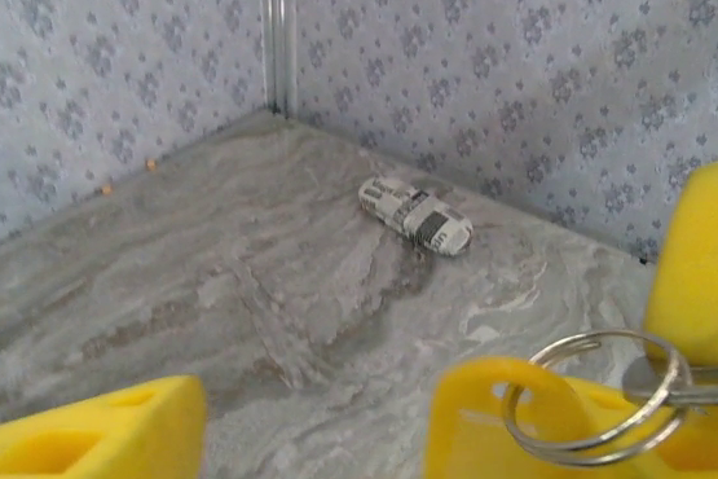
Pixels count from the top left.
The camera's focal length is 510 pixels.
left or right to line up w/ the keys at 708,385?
right
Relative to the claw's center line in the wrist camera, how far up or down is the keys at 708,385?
up: 2.9 centimeters
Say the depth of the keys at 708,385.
5.8 centimeters
